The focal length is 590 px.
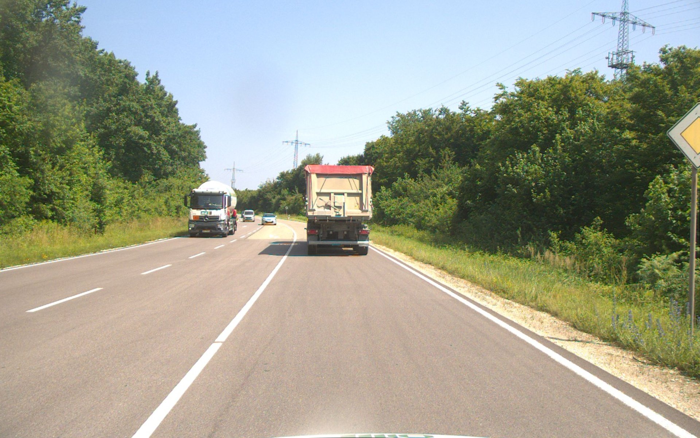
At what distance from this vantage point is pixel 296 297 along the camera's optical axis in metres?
11.1

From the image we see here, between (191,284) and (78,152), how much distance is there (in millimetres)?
23488

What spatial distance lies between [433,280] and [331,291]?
10.7 ft

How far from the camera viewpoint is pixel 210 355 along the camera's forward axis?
6469mm

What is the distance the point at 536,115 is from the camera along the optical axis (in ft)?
91.6

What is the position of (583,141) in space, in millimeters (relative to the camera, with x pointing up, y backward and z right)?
(2852, -23785, 9195)

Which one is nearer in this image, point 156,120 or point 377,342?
point 377,342

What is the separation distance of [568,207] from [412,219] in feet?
64.7

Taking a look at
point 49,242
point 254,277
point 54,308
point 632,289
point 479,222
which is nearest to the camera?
point 54,308

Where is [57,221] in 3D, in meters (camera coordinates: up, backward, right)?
(-0.28, -30.57, -15.47)

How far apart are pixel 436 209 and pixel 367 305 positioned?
34155mm

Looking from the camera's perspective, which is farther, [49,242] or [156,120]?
[156,120]

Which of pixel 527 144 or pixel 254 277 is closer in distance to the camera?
pixel 254 277

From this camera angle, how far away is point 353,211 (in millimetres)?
21799

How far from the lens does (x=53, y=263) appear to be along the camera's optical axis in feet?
59.6

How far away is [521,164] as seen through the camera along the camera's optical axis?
2610 centimetres

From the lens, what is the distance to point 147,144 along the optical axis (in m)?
64.2

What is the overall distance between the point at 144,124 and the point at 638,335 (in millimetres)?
65048

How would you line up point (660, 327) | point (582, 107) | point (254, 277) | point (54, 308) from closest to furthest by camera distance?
point (660, 327) < point (54, 308) < point (254, 277) < point (582, 107)

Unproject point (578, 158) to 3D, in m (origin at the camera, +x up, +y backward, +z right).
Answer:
(2.40, -25.91, 9.82)

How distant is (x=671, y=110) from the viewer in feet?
70.7

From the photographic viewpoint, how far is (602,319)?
8018 mm

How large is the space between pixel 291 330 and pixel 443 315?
2.57 meters
